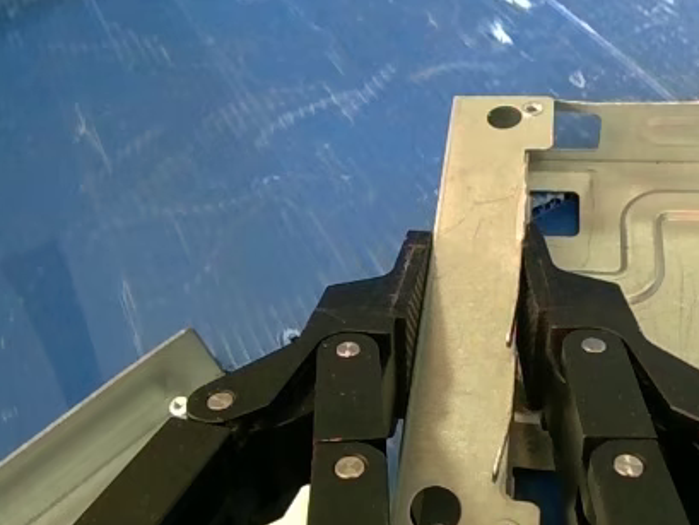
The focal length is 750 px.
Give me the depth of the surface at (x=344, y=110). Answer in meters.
I'd estimate 0.222 meters.

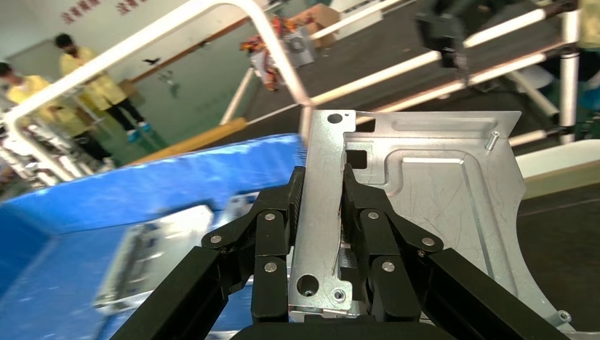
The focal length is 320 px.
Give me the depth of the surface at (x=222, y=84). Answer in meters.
I'd estimate 3.703 meters.

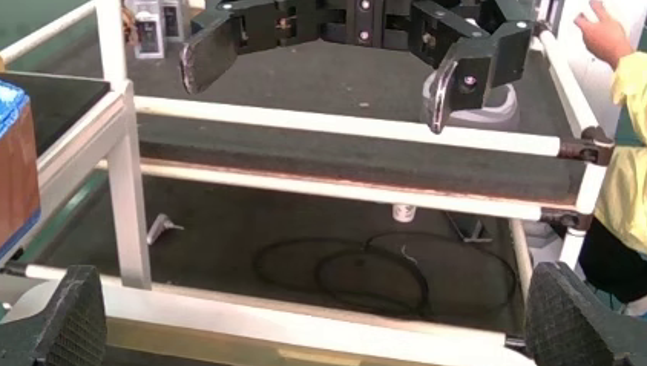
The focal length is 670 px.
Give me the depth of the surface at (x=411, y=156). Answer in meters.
I'd estimate 1.080 meters.

